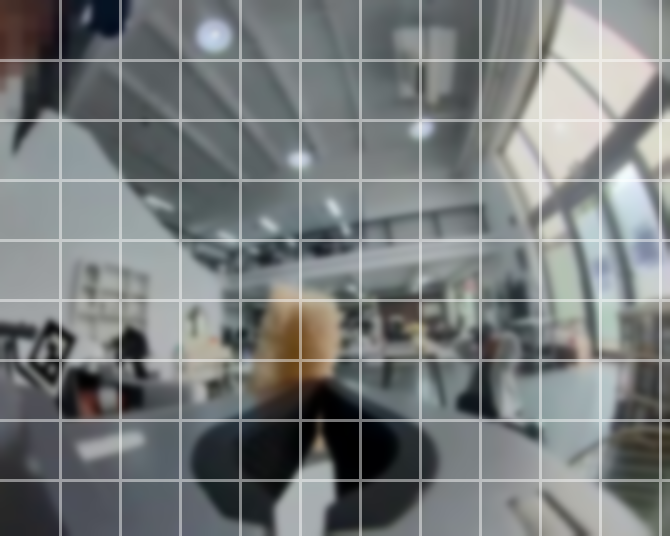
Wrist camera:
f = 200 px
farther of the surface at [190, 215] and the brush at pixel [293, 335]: surface at [190, 215]
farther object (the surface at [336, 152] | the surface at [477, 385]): surface at [336, 152]
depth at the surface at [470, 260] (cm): 418
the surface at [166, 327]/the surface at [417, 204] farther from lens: surface at [417, 204]
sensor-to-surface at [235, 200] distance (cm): 513
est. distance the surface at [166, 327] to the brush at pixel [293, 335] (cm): 308
